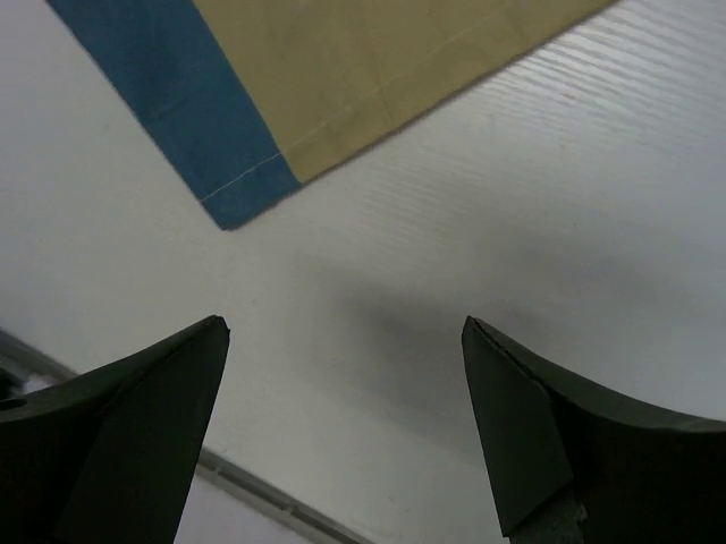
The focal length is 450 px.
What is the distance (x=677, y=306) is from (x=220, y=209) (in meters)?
0.243

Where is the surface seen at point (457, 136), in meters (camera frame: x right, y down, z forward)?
(0.045, -0.068, 0.211)

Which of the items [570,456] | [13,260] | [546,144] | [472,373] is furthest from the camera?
[13,260]

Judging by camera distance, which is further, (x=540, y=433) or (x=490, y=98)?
(x=490, y=98)

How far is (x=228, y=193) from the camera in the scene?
260 millimetres

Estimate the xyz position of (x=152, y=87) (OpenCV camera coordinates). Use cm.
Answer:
(-12.3, -11.1, 25.6)

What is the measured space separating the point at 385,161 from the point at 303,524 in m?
0.262

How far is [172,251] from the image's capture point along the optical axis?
291 millimetres

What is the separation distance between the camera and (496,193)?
0.213 meters

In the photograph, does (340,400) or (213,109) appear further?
(340,400)

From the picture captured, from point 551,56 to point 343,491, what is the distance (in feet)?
0.923

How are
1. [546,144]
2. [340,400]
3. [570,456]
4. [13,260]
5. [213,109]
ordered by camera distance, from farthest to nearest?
1. [13,260]
2. [340,400]
3. [213,109]
4. [546,144]
5. [570,456]

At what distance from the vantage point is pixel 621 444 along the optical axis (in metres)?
0.060

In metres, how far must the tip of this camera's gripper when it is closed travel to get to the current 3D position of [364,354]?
0.118

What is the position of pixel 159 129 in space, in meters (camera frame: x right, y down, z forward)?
(-0.121, -0.089, 0.262)

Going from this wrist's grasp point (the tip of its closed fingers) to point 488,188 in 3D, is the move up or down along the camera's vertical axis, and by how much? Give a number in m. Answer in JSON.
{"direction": "up", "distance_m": 0.060}

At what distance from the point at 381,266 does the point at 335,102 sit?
0.290ft

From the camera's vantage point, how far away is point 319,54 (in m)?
0.220

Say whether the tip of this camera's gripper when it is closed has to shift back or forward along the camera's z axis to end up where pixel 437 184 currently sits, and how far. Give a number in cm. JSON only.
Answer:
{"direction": "forward", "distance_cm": 7.1}

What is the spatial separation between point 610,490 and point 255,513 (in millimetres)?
328

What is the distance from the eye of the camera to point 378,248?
0.242 metres

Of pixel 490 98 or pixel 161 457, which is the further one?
pixel 490 98

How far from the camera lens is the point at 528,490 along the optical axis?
9.3 cm

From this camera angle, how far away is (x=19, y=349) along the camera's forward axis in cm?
38.2

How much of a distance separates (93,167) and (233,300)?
0.131m

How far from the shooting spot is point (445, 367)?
24.8 cm

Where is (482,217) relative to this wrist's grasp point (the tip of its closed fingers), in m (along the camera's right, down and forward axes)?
(0.065, -0.047, 0.069)
